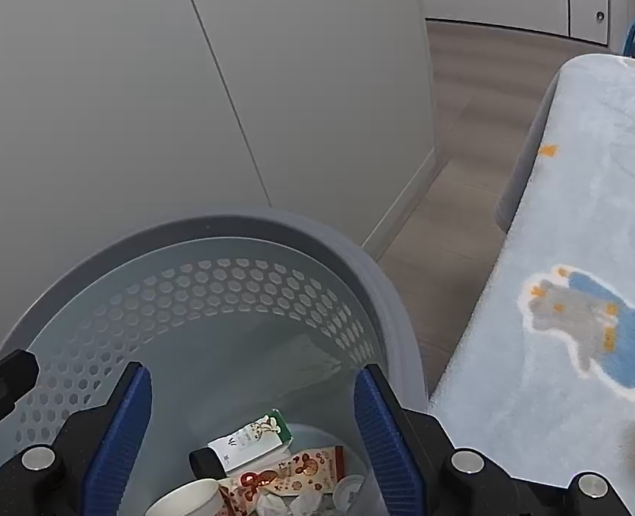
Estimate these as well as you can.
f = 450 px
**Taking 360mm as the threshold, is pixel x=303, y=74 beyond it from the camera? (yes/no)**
Yes.

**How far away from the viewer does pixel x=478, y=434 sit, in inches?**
6.8in.

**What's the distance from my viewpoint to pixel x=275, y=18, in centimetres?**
47.5cm.

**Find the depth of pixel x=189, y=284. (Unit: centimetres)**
32.1cm.

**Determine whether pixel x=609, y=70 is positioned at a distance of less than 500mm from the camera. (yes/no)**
Yes.

